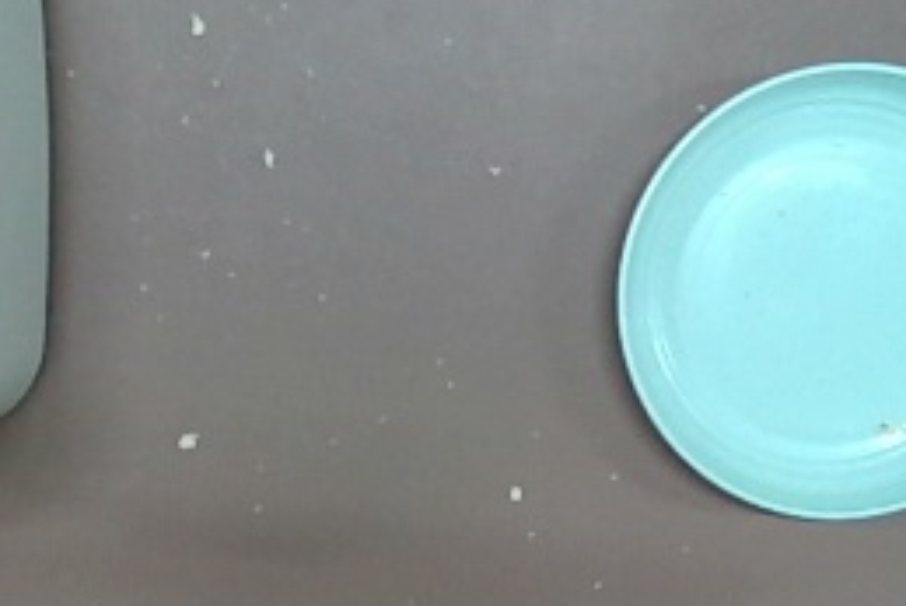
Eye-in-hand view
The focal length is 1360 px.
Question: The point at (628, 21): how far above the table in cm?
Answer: 0.0 cm

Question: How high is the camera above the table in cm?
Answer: 60.9 cm

